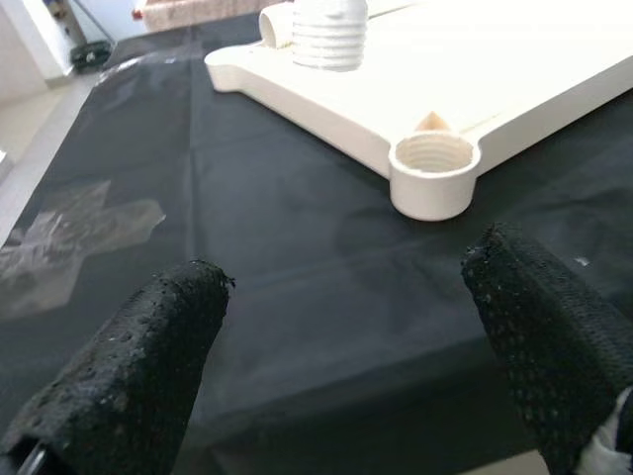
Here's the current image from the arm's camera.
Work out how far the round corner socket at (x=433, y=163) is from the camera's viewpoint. approx. 10.6 in
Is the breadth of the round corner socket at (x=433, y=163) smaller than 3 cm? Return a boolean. false
